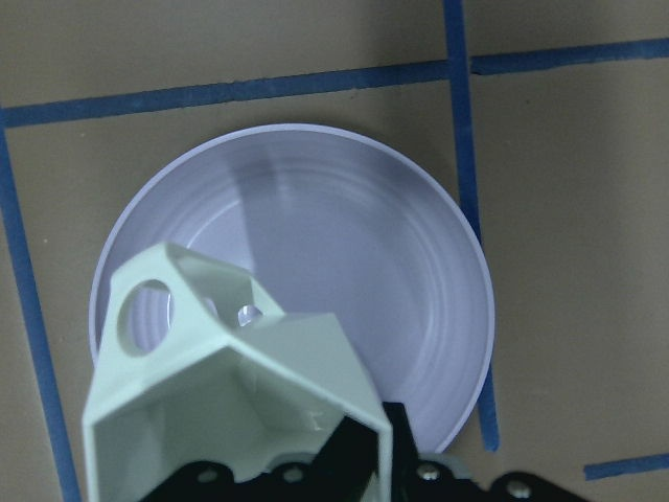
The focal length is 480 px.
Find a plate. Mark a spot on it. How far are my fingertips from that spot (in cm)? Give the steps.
Where the fingertips would meet: at (374, 426), depth ≈ 16.0 cm
Plate: at (342, 227), depth ≈ 25.4 cm
Ahead = object depth − fingertip depth = 25.4 − 16.0 = 9.4 cm
Right of the fingertips ≈ -1.0 cm
Down from the fingertips ≈ -7.0 cm
Total distance = √(ahead² + right² + down²) = √(9.4² + (-1.0)² + (-7.0)²) = 11.8 cm
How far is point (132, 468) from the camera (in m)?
0.158
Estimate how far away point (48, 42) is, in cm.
23.7
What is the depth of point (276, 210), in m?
0.251
